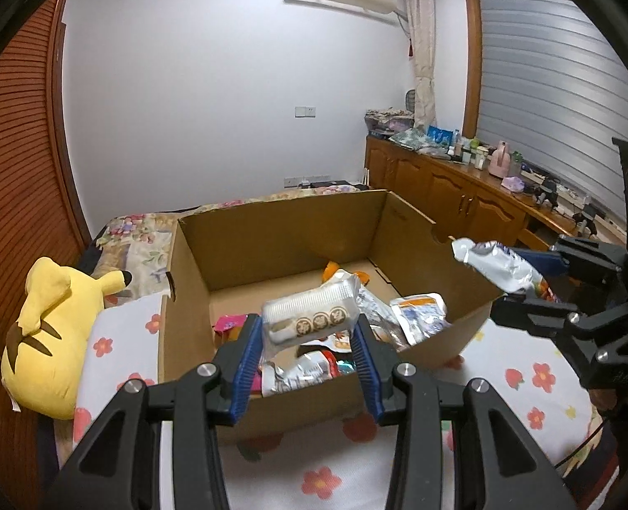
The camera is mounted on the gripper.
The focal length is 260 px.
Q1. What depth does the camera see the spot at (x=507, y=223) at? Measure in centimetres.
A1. 105.2 centimetres

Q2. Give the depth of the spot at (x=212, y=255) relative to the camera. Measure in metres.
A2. 0.323 metres

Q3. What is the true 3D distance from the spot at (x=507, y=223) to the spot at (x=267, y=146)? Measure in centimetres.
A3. 174.8 centimetres

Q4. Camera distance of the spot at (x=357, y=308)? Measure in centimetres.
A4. 12.3 centimetres

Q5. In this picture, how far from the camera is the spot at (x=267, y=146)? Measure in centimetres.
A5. 186.9 centimetres

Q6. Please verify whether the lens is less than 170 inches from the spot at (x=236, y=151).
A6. yes

